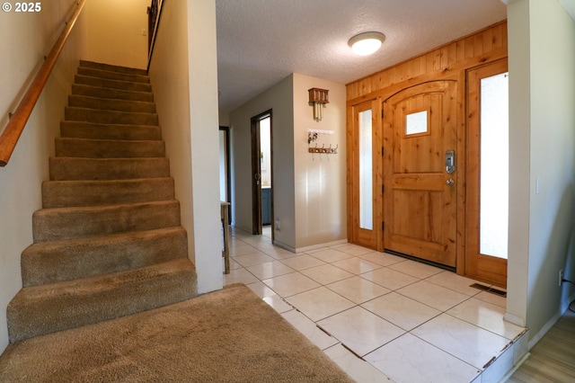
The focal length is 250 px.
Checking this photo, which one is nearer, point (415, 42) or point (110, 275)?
point (110, 275)

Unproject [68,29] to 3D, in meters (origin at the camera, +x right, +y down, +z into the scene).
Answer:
(-2.03, -1.50, 2.36)

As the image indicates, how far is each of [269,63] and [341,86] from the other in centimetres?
127

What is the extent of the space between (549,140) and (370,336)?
1.92 m

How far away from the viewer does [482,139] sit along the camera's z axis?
8.07 feet

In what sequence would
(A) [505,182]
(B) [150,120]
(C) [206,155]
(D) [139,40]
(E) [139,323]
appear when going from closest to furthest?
(E) [139,323]
(C) [206,155]
(A) [505,182]
(B) [150,120]
(D) [139,40]

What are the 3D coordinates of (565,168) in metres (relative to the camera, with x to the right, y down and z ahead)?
(2.29, -0.19, 2.10)

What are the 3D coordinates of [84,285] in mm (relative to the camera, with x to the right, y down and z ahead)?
(-1236, 573, 1555)

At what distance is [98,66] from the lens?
3740 mm

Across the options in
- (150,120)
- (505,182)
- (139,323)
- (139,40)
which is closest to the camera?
(139,323)

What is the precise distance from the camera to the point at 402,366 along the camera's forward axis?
1372mm

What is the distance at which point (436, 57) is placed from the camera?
2.79 meters

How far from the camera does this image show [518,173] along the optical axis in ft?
5.61

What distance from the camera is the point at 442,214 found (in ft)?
9.14

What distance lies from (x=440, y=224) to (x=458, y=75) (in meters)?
1.55

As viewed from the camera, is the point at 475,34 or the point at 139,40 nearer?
the point at 475,34

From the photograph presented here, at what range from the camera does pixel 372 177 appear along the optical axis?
3.56m

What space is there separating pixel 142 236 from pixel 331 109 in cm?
295

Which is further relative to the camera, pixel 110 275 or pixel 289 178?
pixel 289 178

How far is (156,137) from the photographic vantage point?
2.91 m

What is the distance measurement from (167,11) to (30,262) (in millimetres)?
2429

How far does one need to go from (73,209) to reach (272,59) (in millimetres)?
2453

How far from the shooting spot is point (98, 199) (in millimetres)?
2098
